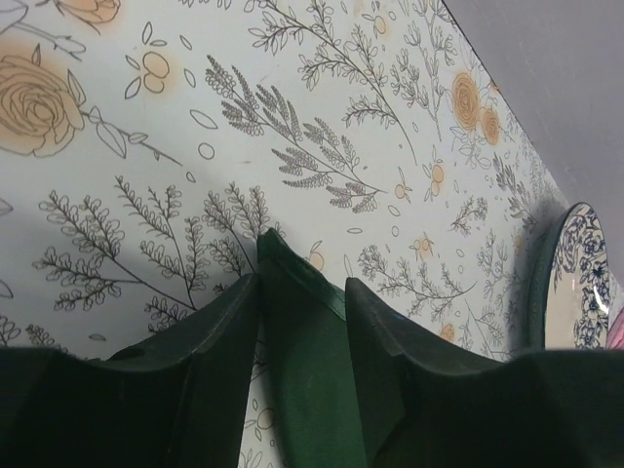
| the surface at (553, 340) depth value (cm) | 36.6 |
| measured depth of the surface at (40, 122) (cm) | 10.6 |
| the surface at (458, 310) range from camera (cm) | 26.1 |
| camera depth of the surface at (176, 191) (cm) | 13.2 |
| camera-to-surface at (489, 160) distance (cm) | 28.8 |
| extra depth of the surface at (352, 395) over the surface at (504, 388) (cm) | 13.4 |
